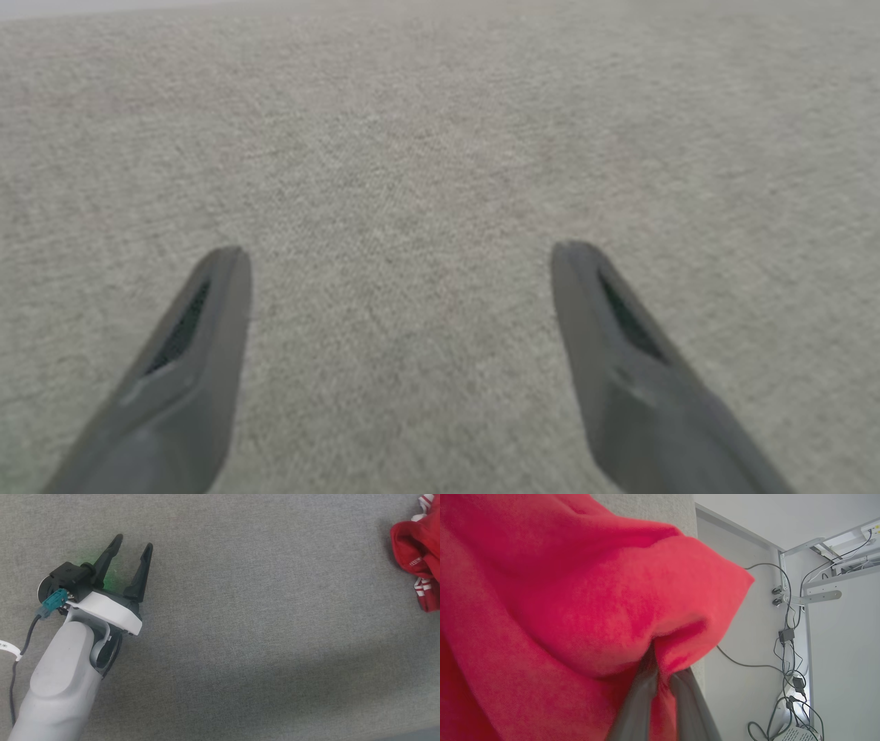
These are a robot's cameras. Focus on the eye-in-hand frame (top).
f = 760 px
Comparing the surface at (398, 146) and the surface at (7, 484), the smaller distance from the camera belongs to the surface at (7, 484).
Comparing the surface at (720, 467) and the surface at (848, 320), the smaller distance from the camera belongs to the surface at (720, 467).
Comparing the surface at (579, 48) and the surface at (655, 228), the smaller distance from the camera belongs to the surface at (655, 228).
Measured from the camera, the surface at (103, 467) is 7.0 cm away.
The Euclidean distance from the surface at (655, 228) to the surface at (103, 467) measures 12.5 cm.
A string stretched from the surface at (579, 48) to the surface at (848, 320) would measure 10.9 cm.
